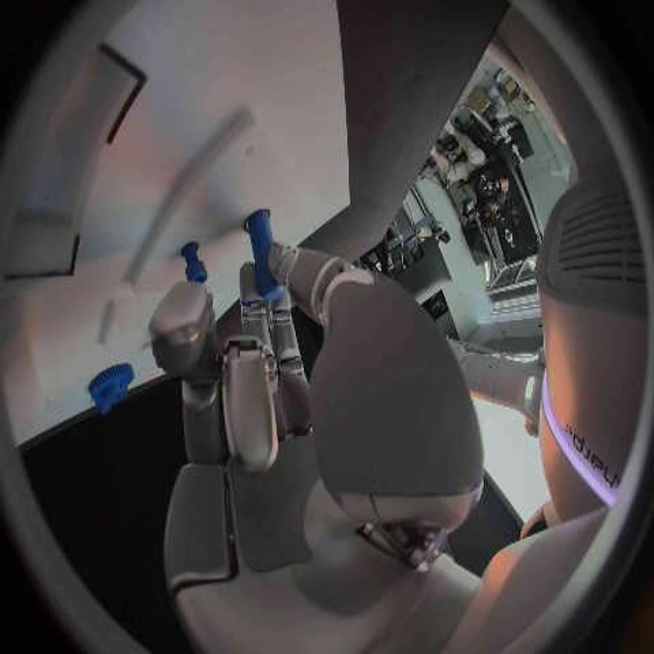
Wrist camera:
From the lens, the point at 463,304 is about 2287mm away.
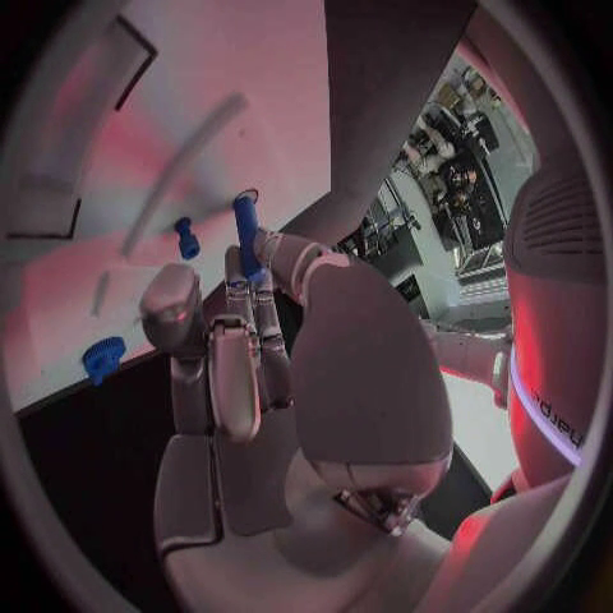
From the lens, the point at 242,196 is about 114mm away.
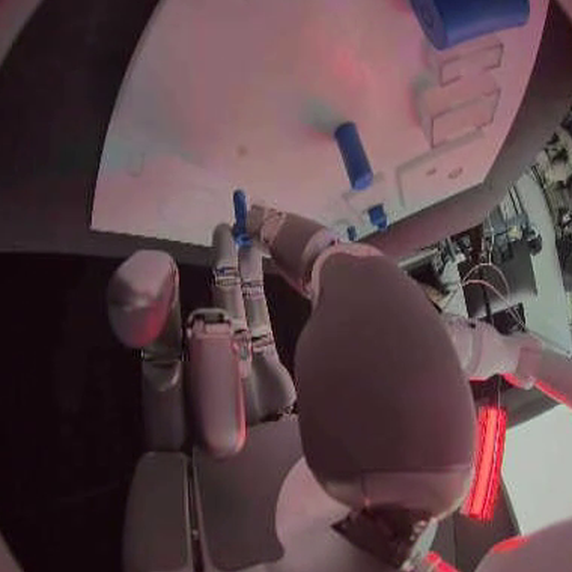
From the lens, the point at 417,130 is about 140mm away.
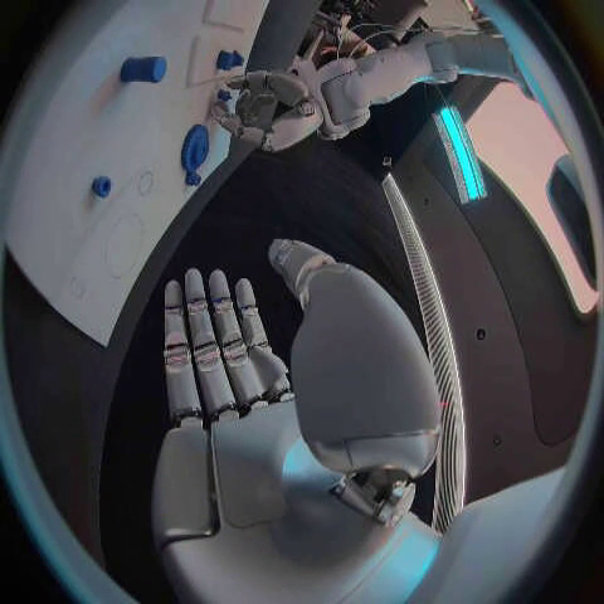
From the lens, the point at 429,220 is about 1684mm away.
